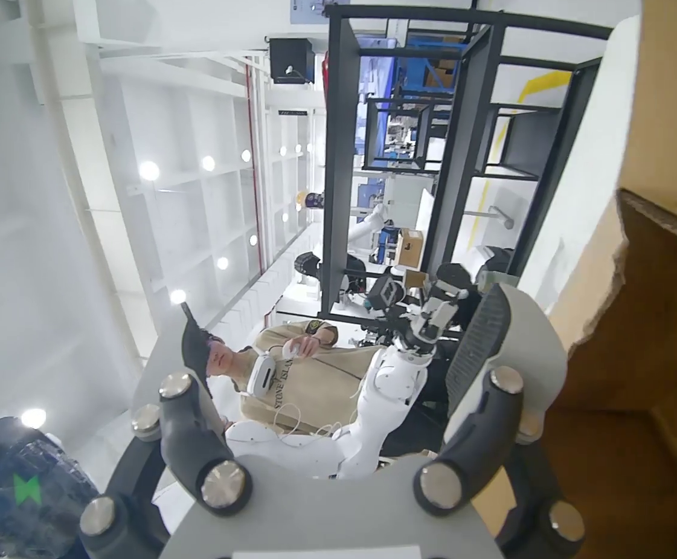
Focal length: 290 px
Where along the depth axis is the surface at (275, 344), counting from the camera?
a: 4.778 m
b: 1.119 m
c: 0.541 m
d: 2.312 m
b
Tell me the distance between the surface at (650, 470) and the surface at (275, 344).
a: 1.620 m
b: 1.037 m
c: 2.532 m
b
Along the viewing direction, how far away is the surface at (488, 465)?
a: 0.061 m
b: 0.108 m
a
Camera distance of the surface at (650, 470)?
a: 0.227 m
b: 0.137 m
a
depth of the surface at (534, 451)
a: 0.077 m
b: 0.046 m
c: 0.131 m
a
